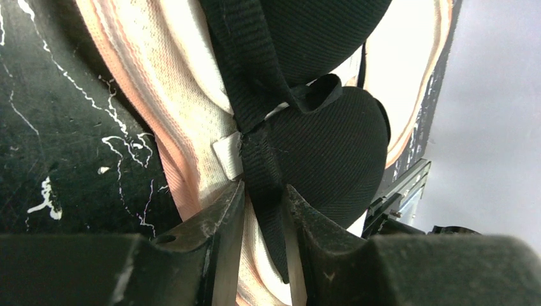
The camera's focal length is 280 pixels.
Taking depth into account, the spot at (455, 219) and the spot at (415, 23) are 47.9 cm apart.
A string stretched from the spot at (221, 213) to the spot at (158, 182) would measure 4.3 cm.
The z-distance from the camera to the spot at (221, 213) is 9.7 cm.
The image puts the spot at (158, 182) at a depth of 12.4 cm.
Of the spot at (455, 219) and the spot at (312, 55), the shallower in depth is the spot at (312, 55).
